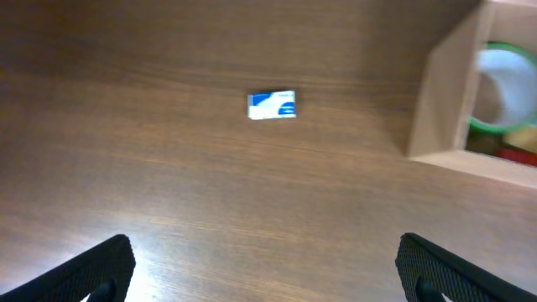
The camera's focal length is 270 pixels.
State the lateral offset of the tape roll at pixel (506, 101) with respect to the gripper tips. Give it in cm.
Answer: Roughly 26.5 cm to the right.
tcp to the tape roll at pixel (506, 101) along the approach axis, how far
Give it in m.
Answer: It's 0.225 m.
